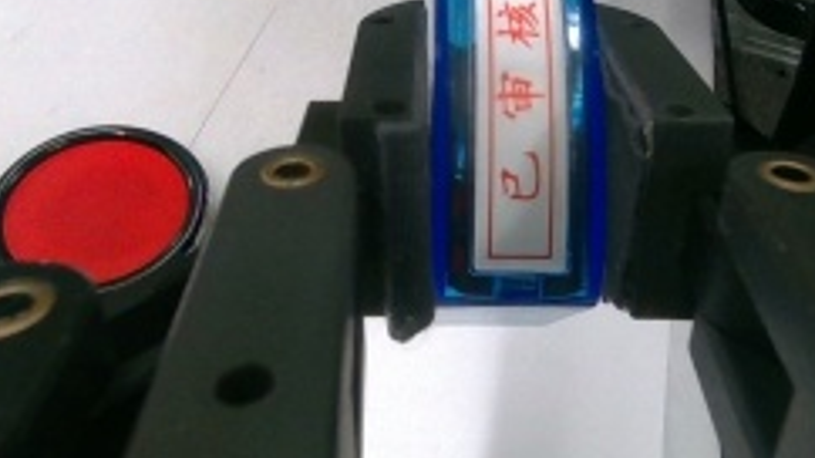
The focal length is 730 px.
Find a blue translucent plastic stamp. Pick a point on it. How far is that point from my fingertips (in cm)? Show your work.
Where the fingertips would meet: pixel (483, 103), depth ≈ 10.8 cm
Blue translucent plastic stamp: pixel (516, 122), depth ≈ 7.9 cm
Forward = object depth - fingertip depth = 7.9 - 10.8 = -2.9 cm
Right of the fingertips ≈ 0.2 cm
Down from the fingertips ≈ 0.3 cm
Straight-line distance = √(forward² + right² + down²) = √((-2.9)² + 0.2² + 0.3²) = 2.9 cm
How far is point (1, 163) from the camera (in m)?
0.251
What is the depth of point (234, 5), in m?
0.319
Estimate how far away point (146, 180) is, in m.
0.243
